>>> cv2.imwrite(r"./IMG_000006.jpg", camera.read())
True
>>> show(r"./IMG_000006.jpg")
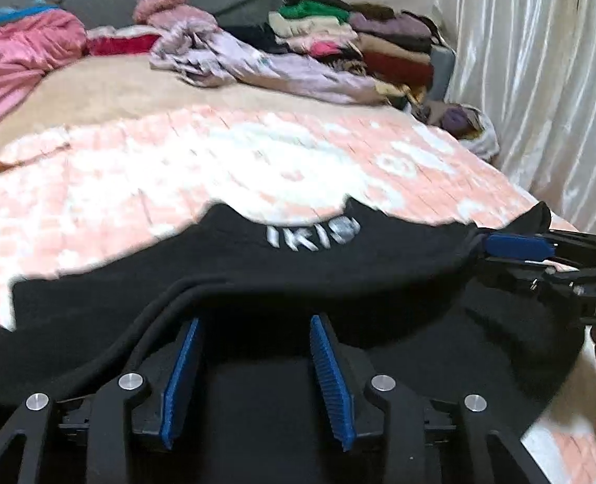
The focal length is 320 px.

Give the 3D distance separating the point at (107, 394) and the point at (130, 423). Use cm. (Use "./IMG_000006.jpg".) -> Around 1.2 cm
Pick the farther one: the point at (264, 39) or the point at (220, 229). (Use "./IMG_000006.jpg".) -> The point at (264, 39)
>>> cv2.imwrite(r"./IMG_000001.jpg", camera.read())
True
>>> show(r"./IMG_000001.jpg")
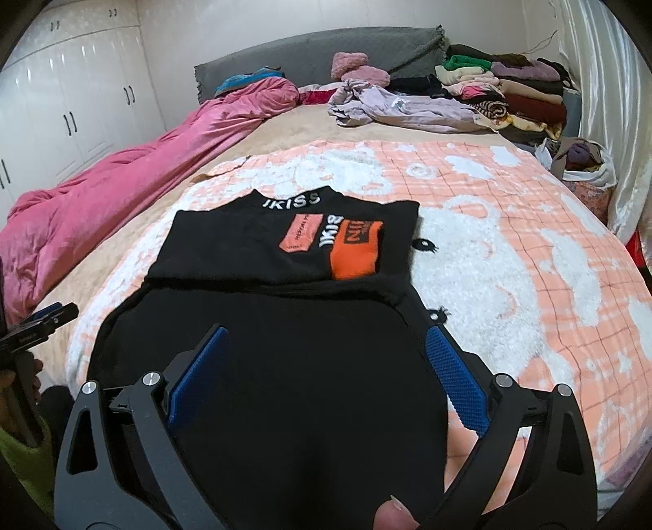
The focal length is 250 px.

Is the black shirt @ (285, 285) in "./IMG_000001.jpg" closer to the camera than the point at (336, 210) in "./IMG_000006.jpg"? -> Yes
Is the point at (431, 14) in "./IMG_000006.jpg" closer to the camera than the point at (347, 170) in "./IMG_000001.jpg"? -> No
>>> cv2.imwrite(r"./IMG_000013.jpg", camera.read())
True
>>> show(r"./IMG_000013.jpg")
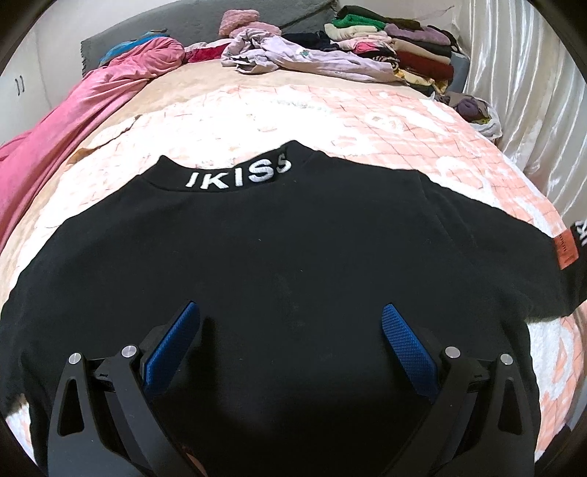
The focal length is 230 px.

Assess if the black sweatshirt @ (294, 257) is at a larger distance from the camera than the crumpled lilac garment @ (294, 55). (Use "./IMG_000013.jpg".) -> No
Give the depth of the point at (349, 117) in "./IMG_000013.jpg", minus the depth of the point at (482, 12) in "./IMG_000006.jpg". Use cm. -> -97.9 cm
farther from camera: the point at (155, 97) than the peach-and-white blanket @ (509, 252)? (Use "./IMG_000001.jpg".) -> Yes
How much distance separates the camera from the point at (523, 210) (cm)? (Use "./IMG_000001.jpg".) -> Around 32.4 cm
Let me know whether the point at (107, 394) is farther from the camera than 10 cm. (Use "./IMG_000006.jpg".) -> No
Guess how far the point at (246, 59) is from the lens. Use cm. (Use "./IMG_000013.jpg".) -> Around 55.8 cm
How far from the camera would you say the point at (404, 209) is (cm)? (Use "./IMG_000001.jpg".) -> Around 32.4 cm
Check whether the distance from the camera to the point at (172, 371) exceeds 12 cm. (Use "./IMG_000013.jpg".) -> No
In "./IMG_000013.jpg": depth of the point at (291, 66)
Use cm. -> Around 56.8 cm
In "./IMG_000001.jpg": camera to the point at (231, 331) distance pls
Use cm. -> Around 23.4 cm
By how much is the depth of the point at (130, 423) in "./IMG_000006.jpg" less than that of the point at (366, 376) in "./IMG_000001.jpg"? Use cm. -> 12.6 cm
